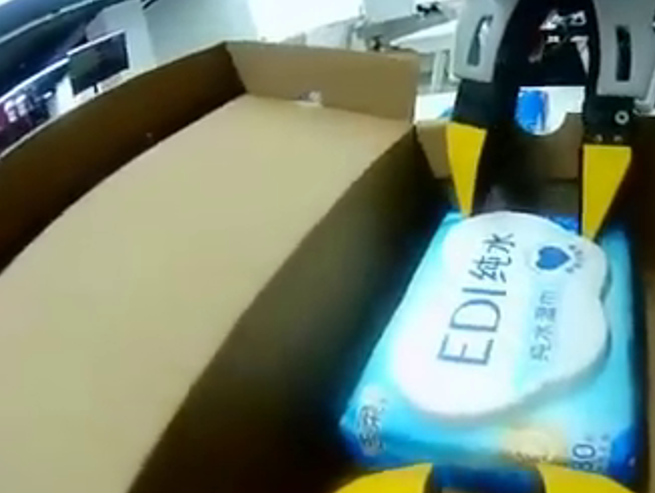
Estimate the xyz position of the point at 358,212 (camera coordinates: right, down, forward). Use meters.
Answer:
(0.014, -0.016, 0.198)

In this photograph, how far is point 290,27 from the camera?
4.567m

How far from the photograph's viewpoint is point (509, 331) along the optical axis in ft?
0.443

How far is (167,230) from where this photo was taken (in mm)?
176

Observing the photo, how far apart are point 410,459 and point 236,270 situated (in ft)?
0.298

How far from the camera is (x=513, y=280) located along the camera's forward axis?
0.499ft

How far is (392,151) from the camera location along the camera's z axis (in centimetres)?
22.6

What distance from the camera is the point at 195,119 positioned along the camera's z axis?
0.275 meters

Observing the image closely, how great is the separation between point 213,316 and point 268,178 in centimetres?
8.6

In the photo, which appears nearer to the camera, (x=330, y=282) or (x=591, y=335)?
(x=591, y=335)

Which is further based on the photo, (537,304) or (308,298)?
(308,298)

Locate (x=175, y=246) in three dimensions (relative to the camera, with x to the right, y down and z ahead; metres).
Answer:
(-0.064, -0.001, 0.167)

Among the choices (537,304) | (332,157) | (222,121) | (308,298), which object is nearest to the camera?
(537,304)

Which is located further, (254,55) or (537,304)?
(254,55)

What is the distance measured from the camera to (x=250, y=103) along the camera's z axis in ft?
0.933

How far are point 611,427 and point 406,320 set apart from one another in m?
0.086

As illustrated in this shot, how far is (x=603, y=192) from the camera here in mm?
150

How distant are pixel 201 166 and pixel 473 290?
15.2cm

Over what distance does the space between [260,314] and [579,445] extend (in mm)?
113

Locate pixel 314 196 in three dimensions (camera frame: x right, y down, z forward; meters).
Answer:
(-0.006, -0.022, 0.190)

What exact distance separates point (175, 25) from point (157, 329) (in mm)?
6371

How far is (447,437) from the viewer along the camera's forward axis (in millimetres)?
121

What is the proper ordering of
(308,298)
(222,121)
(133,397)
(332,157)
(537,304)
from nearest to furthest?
(133,397) → (537,304) → (308,298) → (332,157) → (222,121)
